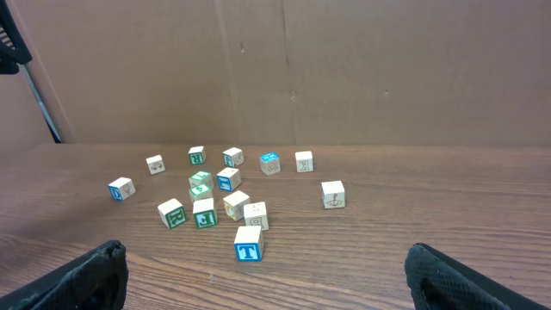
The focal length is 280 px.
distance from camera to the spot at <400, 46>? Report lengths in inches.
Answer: ~19.6 in
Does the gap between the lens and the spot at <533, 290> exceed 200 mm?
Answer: yes
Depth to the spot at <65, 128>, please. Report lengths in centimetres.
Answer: ~90.3 cm
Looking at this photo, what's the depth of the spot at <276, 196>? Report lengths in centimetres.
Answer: ~46.3 cm
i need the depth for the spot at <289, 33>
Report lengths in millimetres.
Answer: ~547 mm
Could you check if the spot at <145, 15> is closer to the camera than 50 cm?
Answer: no
